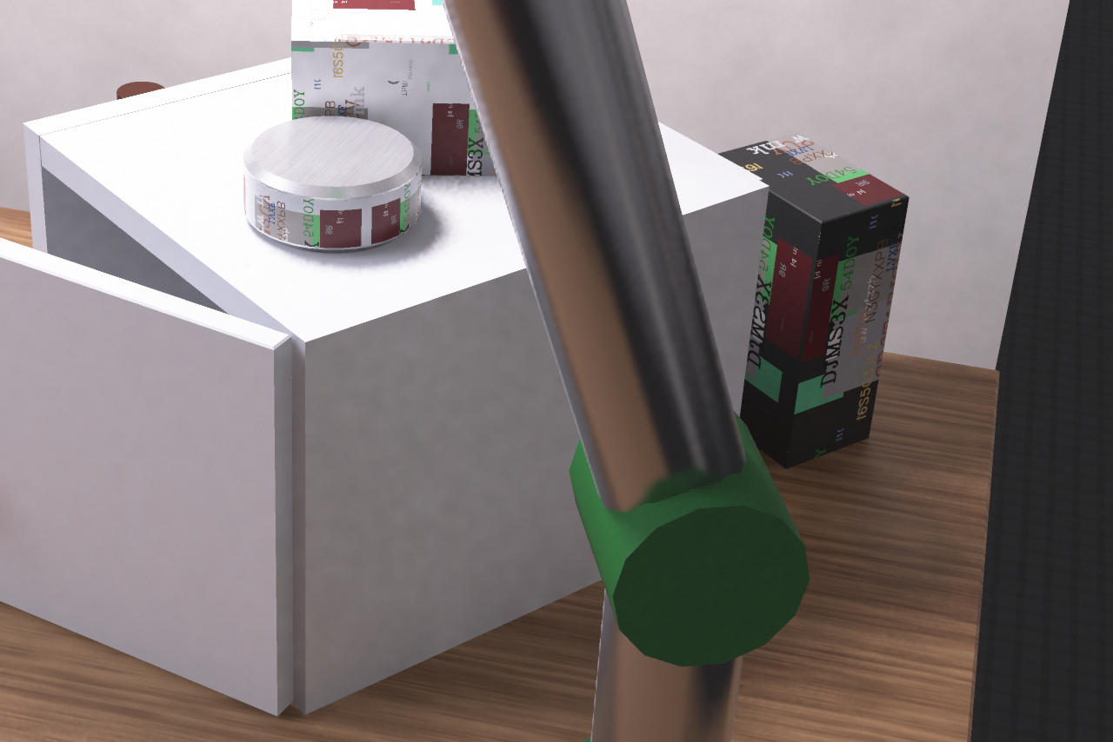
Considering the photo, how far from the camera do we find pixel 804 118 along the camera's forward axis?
60.65 inches

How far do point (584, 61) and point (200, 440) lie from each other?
0.332 metres

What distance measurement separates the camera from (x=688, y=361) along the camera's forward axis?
2.578ft

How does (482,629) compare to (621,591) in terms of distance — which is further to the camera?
(482,629)

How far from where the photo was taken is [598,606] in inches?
43.85

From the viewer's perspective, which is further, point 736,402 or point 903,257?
point 903,257

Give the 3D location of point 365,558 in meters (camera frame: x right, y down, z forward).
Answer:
(-0.091, 0.090, 1.004)

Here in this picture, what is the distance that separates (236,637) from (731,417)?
0.309m

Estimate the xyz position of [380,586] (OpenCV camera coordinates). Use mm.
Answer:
(-86, 105, 1020)

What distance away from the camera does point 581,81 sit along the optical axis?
0.712 meters

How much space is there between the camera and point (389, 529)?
1.006 metres

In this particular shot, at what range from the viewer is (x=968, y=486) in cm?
123.3

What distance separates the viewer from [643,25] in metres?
1.531

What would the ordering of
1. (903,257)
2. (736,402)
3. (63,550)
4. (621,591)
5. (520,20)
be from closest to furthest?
(520,20) < (621,591) < (63,550) < (736,402) < (903,257)

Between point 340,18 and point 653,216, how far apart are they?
1.126 ft

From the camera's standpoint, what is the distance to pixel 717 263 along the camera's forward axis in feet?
3.531

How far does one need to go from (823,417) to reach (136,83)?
47.0cm
